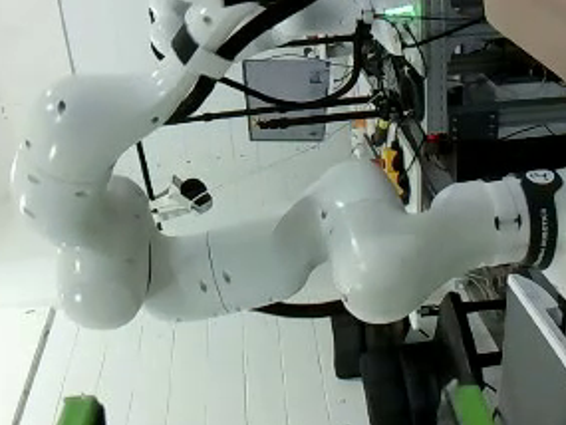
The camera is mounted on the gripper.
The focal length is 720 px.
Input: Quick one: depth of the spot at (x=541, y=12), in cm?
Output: Around 76.1 cm.
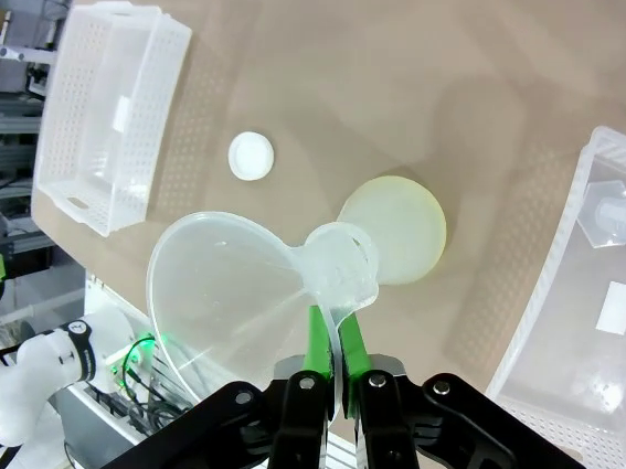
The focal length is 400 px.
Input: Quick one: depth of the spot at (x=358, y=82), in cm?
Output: Around 38.3 cm.
